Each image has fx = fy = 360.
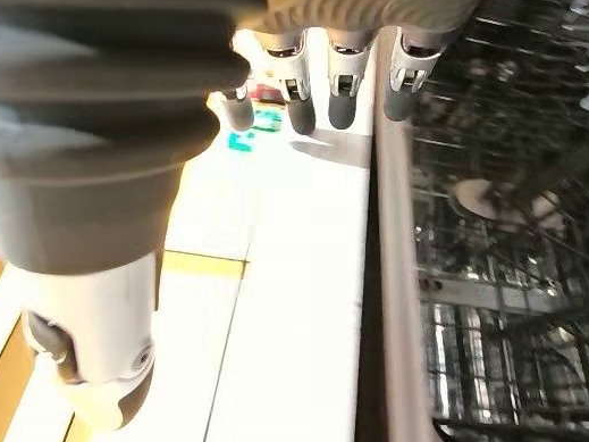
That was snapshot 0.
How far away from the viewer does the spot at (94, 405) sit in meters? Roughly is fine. ~0.08 metres
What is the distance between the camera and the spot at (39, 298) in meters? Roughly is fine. ~0.06 metres
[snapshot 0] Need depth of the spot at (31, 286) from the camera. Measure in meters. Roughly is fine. ~0.06 metres
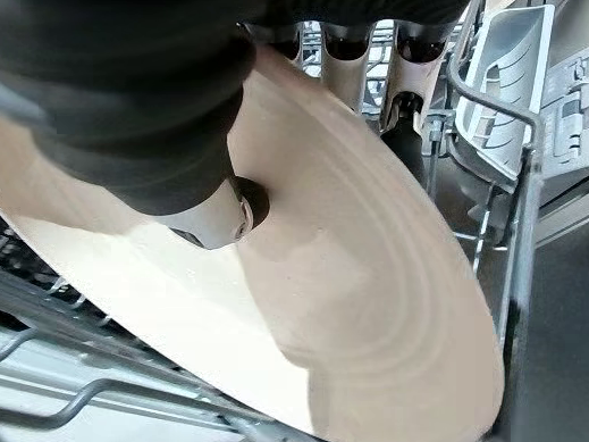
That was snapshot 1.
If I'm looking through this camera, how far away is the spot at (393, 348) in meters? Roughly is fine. ~0.13 metres
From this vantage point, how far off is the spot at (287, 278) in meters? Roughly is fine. ~0.16 metres
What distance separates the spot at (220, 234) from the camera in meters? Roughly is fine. ~0.10 metres
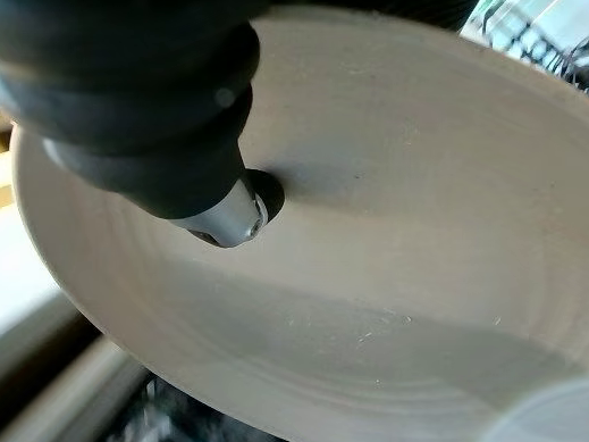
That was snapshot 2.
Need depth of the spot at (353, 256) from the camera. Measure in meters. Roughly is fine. ~0.13 metres
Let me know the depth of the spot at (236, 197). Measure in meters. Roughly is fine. ~0.09 metres
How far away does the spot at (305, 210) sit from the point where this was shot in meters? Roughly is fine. ~0.12 metres
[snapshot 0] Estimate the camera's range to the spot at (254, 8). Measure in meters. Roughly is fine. ~0.06 metres
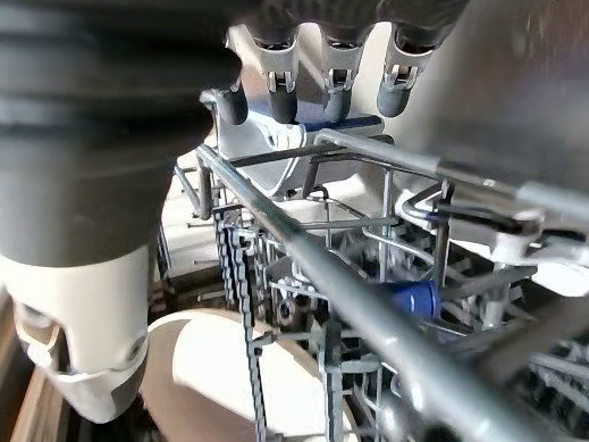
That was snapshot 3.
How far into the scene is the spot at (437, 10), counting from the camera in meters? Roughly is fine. ~0.08 metres
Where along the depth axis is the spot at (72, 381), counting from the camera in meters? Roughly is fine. ~0.11 metres
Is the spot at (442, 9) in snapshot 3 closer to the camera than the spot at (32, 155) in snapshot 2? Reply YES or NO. YES
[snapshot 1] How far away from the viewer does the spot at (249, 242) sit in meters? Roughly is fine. ~0.15 metres
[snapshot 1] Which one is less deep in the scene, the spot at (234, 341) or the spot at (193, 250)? the spot at (193, 250)
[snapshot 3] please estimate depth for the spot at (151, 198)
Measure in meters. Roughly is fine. ~0.06 metres
